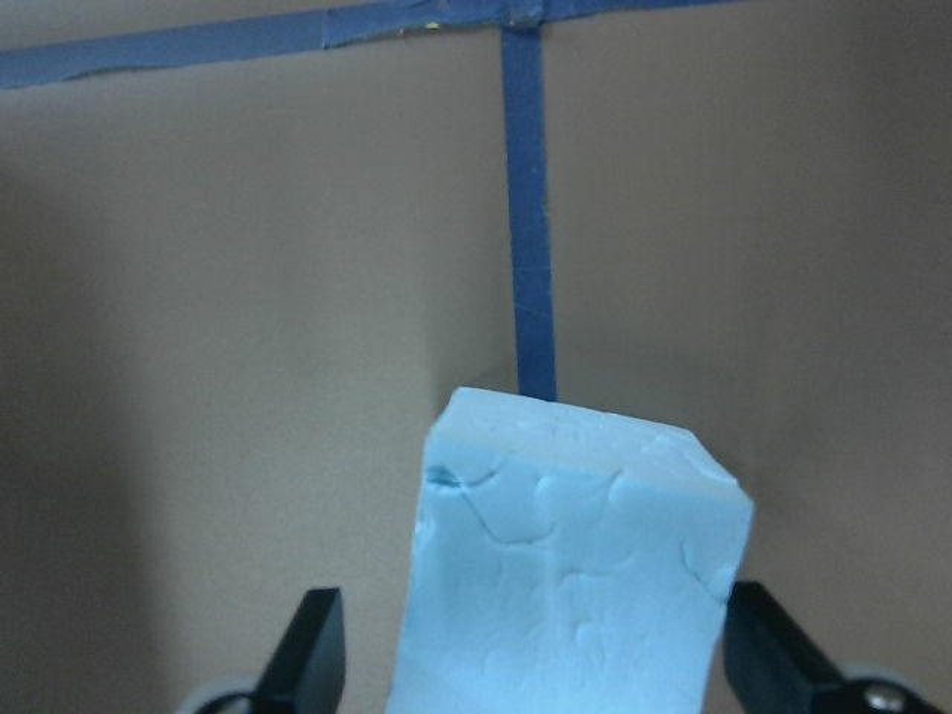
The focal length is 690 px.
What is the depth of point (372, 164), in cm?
17.8
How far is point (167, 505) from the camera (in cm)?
19.8
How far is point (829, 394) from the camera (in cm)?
17.3
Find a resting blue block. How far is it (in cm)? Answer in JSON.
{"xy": [580, 539], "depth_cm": 12.1}
